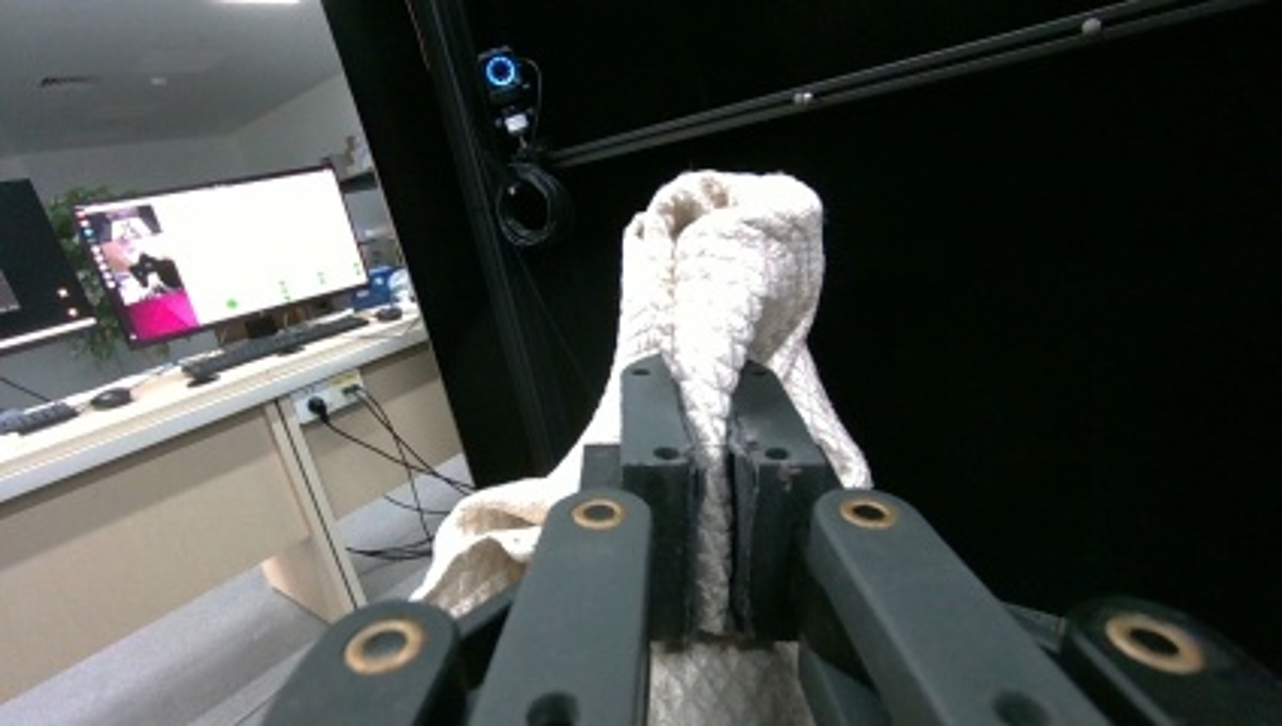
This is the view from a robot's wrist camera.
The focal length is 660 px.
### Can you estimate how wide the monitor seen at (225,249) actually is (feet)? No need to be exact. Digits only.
1

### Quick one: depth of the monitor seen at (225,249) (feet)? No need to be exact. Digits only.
6

